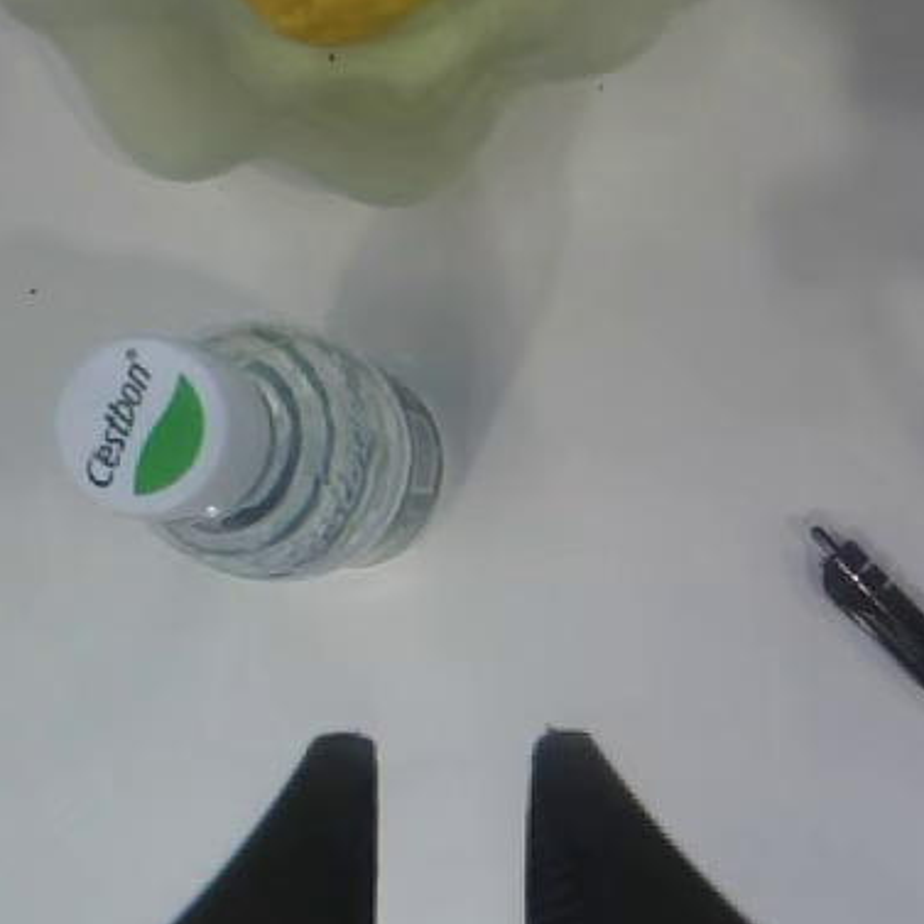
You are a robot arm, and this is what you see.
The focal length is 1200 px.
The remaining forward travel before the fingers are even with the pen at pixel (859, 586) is 0.216 m.
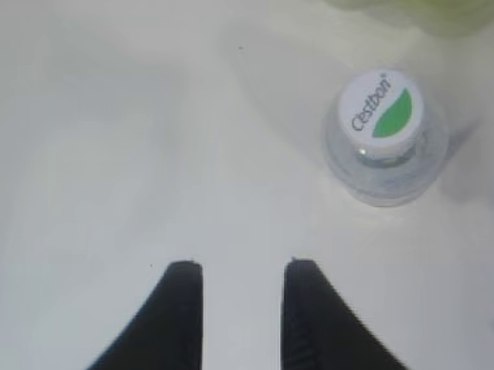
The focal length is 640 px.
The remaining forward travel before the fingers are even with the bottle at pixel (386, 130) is 0.123 m.
